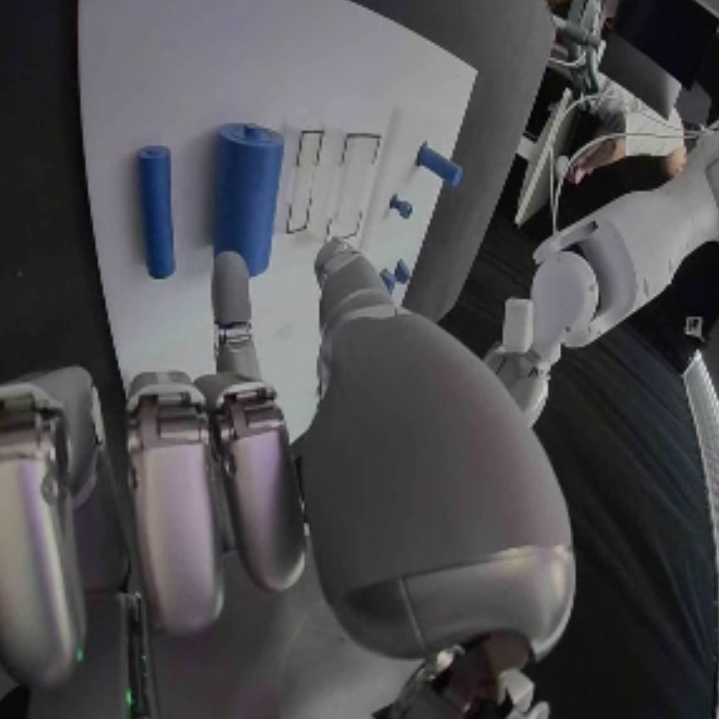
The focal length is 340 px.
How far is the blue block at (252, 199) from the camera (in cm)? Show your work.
Physical span ≈ 3.0 cm
Edge pixels: (214, 199), (275, 199)
Span in pixels = 275 - 214 = 61 px
Distance from the camera = focal length × physical span / span in pixels = 340 × 3.0 / 61 = 16.7 cm
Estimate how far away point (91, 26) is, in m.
0.089
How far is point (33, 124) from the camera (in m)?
0.093
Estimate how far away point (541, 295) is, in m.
0.325
